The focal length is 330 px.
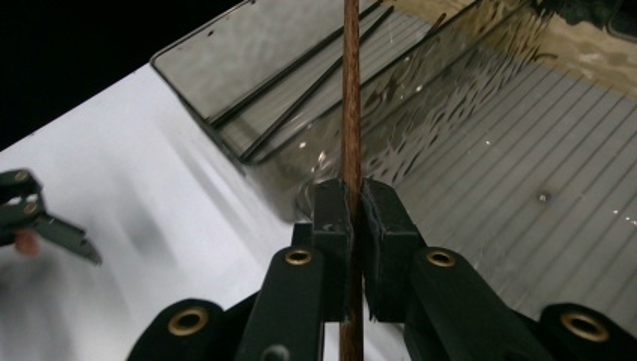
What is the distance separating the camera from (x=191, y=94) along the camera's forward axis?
290 mm

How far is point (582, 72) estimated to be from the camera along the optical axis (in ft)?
0.834

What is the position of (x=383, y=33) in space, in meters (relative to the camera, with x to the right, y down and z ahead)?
(0.068, -0.151, 0.331)

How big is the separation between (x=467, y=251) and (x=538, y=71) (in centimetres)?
17.4

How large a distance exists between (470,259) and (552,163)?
0.302 feet

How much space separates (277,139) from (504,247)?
188mm

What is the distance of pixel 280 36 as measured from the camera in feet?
1.029

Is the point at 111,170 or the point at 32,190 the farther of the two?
the point at 111,170

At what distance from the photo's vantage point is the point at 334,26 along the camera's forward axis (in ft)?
1.130

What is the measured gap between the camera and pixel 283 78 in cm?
32.3

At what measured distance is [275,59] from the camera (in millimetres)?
324

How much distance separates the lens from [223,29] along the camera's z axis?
10.84 inches

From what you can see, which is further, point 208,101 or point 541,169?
point 208,101

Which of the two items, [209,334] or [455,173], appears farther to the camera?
[455,173]

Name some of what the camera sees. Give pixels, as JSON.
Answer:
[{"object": "chopstick", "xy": [349, 91]}]

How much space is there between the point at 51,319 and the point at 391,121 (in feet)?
0.897

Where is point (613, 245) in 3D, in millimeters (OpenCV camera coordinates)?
(169, 37, 185)

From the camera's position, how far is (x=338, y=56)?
1.068 ft
